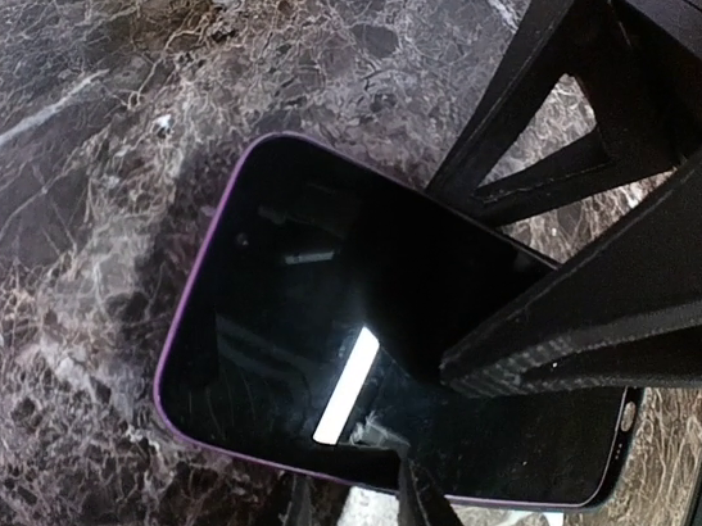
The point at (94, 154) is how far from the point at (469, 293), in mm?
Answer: It's about 106 mm.
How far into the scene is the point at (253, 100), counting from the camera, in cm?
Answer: Estimated at 12.1 cm.
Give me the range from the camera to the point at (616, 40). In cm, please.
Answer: Somewhere near 8.2 cm.
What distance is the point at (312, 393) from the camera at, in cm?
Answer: The point at (312, 393) sits about 9.3 cm away.
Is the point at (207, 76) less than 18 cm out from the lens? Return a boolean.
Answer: True
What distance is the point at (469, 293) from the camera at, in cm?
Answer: Approximately 11.1 cm.
